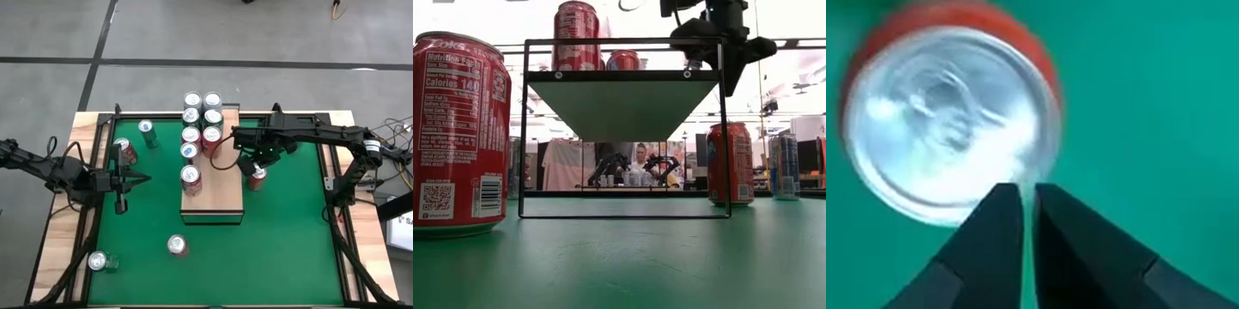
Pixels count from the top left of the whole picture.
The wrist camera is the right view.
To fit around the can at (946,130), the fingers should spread 6.1 centimeters.
